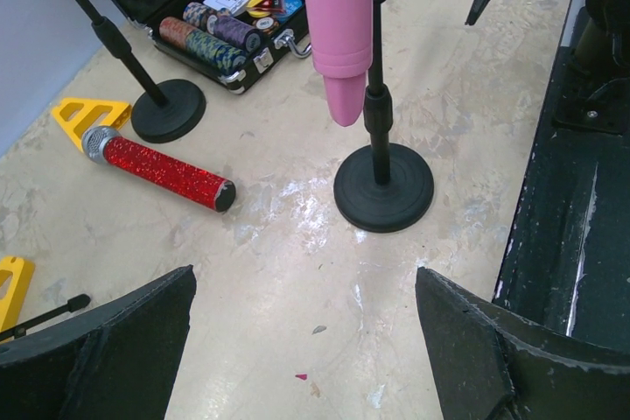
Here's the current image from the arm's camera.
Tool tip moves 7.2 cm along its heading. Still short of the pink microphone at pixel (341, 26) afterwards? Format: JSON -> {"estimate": true}
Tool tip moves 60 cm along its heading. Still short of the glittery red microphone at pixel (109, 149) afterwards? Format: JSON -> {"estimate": false}
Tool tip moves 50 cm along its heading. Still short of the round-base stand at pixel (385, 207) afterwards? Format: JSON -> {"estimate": false}
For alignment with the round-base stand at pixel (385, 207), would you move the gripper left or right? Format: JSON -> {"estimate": "right"}
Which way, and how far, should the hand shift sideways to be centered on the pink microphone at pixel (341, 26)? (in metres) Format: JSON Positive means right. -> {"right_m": 0.016}
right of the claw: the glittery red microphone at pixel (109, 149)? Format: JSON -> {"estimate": false}
